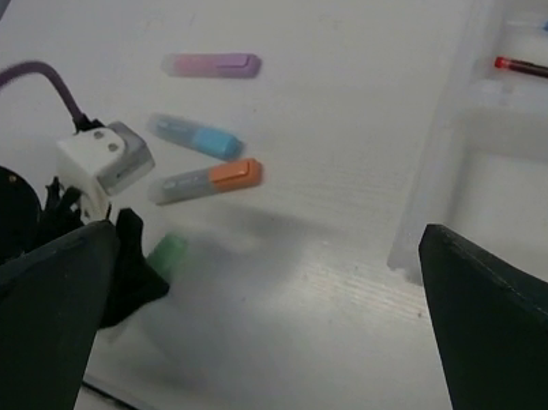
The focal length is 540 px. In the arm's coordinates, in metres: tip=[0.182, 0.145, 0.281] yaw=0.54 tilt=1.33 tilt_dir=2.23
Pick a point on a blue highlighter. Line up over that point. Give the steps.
Blue highlighter: at (187, 134)
Where the gripper would land: (447, 341)
Error right in the image ~ -0.226 m
Error up in the image ~ 0.206 m
Image right, in the arm's axes = (cos(yaw), sin(yaw)) = (cos(0.54), sin(0.54)) = (0.858, 0.514)
Image up, in the arm's axes = (-sin(yaw), cos(yaw)) = (-0.514, 0.858)
Move = error right * image right + error up * image up = -0.226 * (0.858, 0.514) + 0.206 * (-0.514, 0.858) = (-0.300, 0.061) m
New position = tip + move = (0.182, 0.145) + (-0.300, 0.061) = (-0.118, 0.206) m
Distance to move = sqrt((-0.300)**2 + 0.061**2) = 0.306 m
Lined up before moving (within 0.02 m)? 0.306 >= 0.02, so no
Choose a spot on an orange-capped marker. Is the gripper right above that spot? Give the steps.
Orange-capped marker: at (239, 175)
Where the gripper would land: (447, 341)
Error right in the image ~ -0.163 m
Error up in the image ~ 0.149 m
Image right, in the arm's axes = (cos(yaw), sin(yaw)) = (cos(0.54), sin(0.54)) = (0.858, 0.514)
Image up, in the arm's axes = (-sin(yaw), cos(yaw)) = (-0.514, 0.858)
Move = error right * image right + error up * image up = -0.163 * (0.858, 0.514) + 0.149 * (-0.514, 0.858) = (-0.216, 0.044) m
New position = tip + move = (0.182, 0.145) + (-0.216, 0.044) = (-0.034, 0.189) m
Distance to move = sqrt((-0.216)**2 + 0.044**2) = 0.220 m
Lined up (within 0.02 m)? 0.220 >= 0.02, so no
